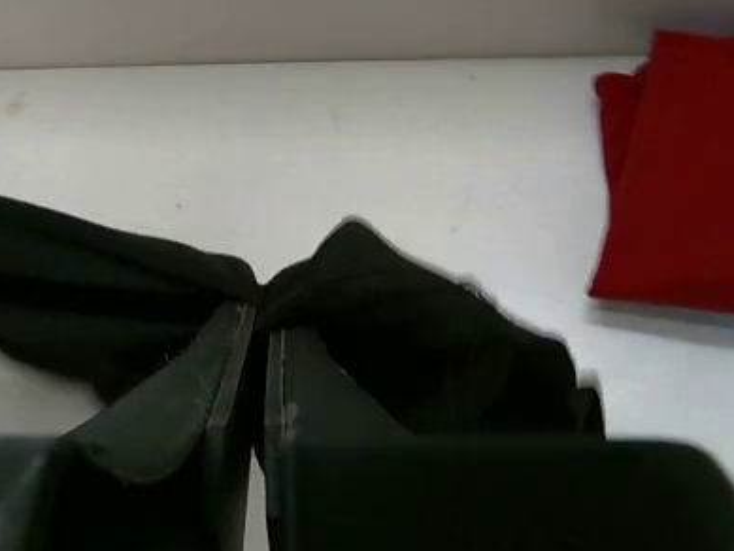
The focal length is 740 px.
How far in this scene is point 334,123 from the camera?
71.1 centimetres

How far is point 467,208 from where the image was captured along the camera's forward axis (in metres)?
0.653

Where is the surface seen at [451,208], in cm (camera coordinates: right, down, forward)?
(7.3, -5.9, 65.5)

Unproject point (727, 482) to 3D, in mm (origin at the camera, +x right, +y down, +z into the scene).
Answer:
(16, 9, 36)

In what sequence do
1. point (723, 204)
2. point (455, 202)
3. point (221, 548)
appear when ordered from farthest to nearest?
point (455, 202)
point (723, 204)
point (221, 548)

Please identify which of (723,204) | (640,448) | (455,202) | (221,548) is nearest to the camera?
(640,448)

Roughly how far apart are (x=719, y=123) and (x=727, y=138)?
1.4 cm

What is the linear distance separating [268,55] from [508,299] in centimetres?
34.7

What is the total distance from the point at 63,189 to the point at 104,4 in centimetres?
19.3

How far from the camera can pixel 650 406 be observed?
0.567m

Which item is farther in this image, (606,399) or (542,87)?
(542,87)

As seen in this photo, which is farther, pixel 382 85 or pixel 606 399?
pixel 382 85

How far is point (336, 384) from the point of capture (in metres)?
0.099

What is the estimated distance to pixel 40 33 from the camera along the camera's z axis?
0.739m

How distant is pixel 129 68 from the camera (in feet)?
2.569

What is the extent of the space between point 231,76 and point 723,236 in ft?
1.579

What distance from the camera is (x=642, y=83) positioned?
64.2 centimetres

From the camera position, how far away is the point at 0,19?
724 millimetres

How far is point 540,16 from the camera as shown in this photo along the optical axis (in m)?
0.650

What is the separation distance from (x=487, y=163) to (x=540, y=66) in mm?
111

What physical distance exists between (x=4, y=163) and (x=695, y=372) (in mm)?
693

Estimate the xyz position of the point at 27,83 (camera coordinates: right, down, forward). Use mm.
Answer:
(-390, -220, 804)

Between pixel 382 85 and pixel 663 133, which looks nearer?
pixel 663 133
